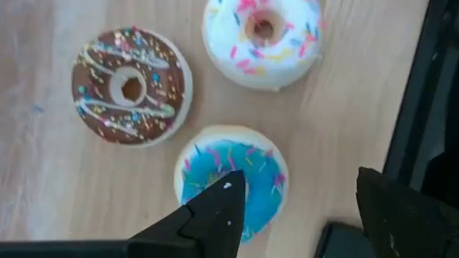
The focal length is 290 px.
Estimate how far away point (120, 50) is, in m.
0.12
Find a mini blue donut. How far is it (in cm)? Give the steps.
Position in the image: (214, 157)
Edge pixels: (186, 147), (281, 207)
Apparent span = sqrt((281 - 186)^2 + (207 - 147)^2) = 112 px
True span: about 4.8 cm
Depth = focal length * true span / apparent span = 290 * 4.8 / 112 = 12.4 cm
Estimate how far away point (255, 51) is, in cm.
11.1
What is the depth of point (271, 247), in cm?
13.9
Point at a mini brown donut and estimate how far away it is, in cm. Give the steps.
Position in the image: (132, 75)
Edge pixels: (72, 85), (192, 85)
Apparent span = 192 - 72 = 120 px
True span: about 4.8 cm
Depth = focal length * true span / apparent span = 290 * 4.8 / 120 = 11.6 cm
